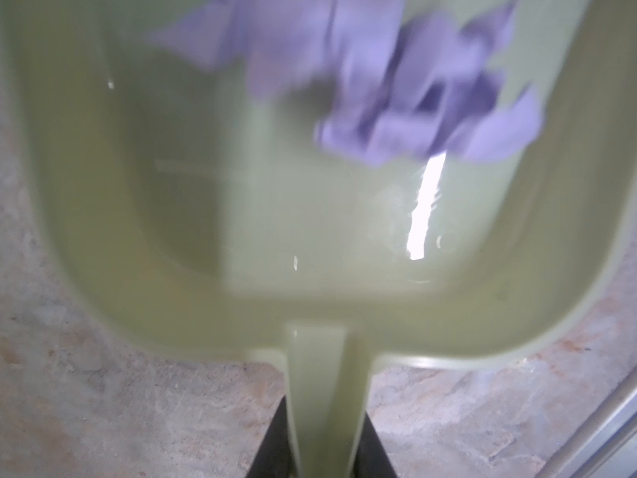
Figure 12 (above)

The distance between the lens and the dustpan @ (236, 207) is 8.3 cm.
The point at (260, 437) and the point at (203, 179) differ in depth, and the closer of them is the point at (203, 179).
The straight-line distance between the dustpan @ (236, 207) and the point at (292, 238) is 2.0 cm.
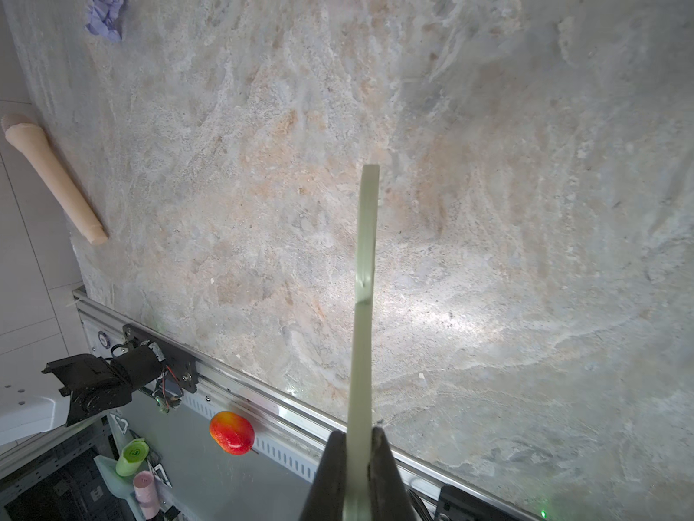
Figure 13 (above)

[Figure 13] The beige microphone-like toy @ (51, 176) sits 50.9 cm from the camera.
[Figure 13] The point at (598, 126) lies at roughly 18.8 cm from the camera.
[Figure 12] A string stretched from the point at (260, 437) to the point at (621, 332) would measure 15.7 cm.
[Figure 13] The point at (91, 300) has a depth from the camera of 63.5 cm.
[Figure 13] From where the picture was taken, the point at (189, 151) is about 37.3 cm away.
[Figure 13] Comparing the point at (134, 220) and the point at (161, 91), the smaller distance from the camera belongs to the point at (161, 91).
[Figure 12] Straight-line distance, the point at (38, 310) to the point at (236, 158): 9.5 cm.
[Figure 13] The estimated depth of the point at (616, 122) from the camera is 18.4 cm.
